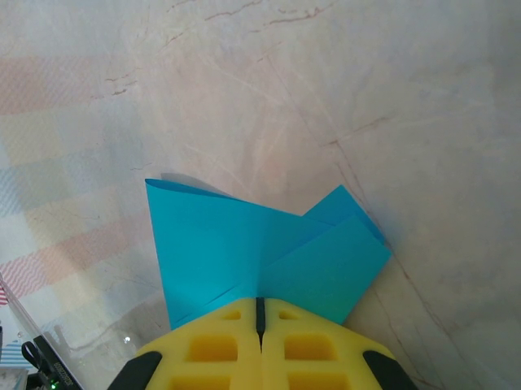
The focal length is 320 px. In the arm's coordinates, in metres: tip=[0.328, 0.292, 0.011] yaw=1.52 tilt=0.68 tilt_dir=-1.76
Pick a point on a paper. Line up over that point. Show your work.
Paper: pixel (219, 244)
Spot straight below the gripper: (266, 311)
Offset right in the picture ≈ -0.017 m
Offset up in the picture ≈ 0.018 m
Picture right, in the arm's axes = (cos(yaw), sin(yaw)) = (cos(1.52), sin(1.52)) = (0.051, 0.999)
Picture up, in the arm's axes = (-sin(yaw), cos(yaw)) = (-0.999, 0.051)
Move = offset right × picture right + offset up × picture up = -0.017 × (0.051, 0.999) + 0.018 × (-0.999, 0.051) = (-0.019, -0.016) m
Goal = tip + move = (0.328, 0.292) + (-0.019, -0.016) = (0.309, 0.276) m
Distance to move = √((-0.019)² + (-0.016)²) = 0.025 m
Lined up before the move (within 0.02 m)? 0.025 ≥ 0.02, so no
